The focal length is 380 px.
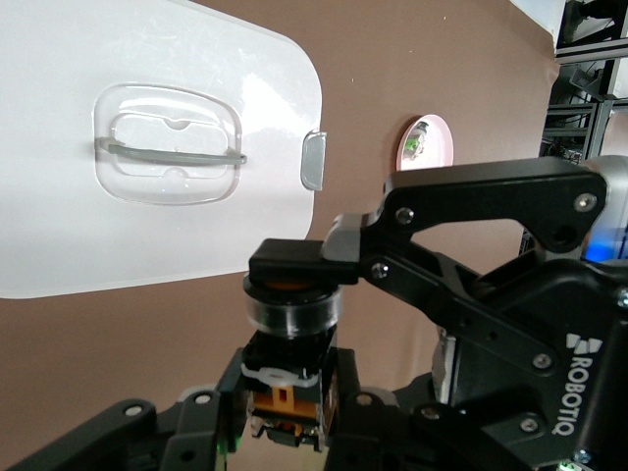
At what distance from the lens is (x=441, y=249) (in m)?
0.92

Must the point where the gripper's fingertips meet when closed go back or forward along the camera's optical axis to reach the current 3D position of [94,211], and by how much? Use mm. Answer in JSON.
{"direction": "forward", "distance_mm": 129}

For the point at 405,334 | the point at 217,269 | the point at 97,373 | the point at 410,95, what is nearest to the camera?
the point at 217,269

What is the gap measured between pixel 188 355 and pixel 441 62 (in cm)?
72.4

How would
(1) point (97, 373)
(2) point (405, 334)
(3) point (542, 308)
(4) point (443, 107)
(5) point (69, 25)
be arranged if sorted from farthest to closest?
(2) point (405, 334) > (4) point (443, 107) > (1) point (97, 373) > (5) point (69, 25) > (3) point (542, 308)

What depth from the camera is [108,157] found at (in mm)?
292

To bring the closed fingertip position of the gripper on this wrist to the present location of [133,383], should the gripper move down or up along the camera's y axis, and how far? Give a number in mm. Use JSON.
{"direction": "down", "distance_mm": 126}

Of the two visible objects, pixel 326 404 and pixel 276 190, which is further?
pixel 276 190

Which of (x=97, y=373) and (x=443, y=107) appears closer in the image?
(x=97, y=373)

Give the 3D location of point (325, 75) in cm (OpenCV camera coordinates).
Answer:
(1.3, -25.8, 59.4)

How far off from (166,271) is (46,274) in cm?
9.0

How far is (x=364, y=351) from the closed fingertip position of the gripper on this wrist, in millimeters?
676

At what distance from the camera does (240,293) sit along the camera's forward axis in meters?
0.57

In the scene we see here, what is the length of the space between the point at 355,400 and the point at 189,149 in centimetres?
27.8

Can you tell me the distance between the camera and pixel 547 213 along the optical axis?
106 millimetres

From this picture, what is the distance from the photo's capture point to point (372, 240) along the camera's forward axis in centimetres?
11.9

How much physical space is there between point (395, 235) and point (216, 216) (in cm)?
27.4

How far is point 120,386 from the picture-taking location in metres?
0.48

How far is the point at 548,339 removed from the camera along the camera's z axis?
0.12m

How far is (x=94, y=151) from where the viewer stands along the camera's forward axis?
0.934 ft

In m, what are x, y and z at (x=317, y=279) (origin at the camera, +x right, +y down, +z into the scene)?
(0.000, 0.013, 0.125)

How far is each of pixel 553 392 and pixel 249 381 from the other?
0.10m

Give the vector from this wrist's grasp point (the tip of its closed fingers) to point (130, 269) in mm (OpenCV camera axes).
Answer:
(-149, -37, 157)

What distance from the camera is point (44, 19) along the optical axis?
25.0 centimetres

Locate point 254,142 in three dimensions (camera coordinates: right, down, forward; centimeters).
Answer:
(-6.1, -9.4, 37.0)

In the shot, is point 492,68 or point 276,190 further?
point 492,68

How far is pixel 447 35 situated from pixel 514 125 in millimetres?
398
